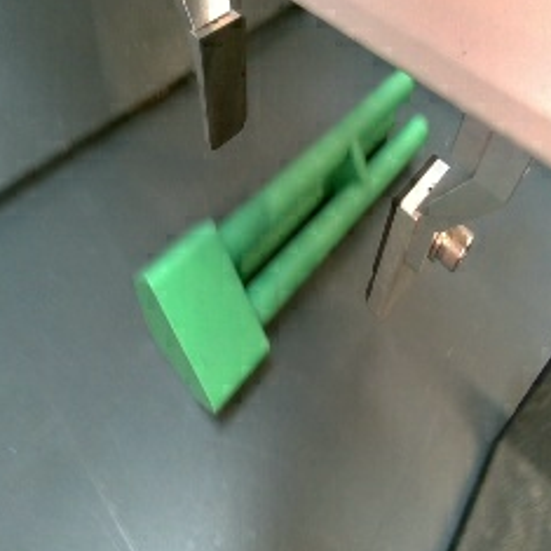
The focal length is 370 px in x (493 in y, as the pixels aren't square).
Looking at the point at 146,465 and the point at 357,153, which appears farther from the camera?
the point at 357,153

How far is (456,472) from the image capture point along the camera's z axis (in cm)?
12.6

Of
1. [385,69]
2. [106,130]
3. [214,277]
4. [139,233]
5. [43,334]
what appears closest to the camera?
[214,277]

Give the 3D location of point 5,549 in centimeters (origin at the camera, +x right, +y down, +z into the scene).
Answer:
(-8.2, 6.3, 11.1)

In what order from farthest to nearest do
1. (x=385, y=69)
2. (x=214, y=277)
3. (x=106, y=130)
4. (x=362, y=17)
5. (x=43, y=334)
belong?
(x=385, y=69) > (x=106, y=130) > (x=43, y=334) > (x=214, y=277) > (x=362, y=17)

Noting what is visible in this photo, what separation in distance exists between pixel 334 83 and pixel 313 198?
10.0 cm

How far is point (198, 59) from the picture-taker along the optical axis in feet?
0.400

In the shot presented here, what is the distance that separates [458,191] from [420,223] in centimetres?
1.3

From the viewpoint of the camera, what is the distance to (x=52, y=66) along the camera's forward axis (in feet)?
0.578

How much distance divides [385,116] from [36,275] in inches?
6.51

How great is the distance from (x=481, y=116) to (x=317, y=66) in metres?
0.190

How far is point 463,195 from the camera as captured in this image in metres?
0.092

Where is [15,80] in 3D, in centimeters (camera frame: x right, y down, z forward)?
(-12.1, -6.8, 16.8)

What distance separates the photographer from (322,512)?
0.119 m

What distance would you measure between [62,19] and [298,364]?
16.9 centimetres

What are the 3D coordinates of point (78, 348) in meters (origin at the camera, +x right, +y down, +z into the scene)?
(-0.077, 0.021, 0.141)

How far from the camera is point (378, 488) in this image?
0.123 meters

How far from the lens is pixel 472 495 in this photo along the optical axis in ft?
0.395

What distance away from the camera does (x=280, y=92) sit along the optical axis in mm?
222

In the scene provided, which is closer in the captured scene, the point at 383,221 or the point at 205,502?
the point at 205,502

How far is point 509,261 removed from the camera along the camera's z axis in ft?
0.554
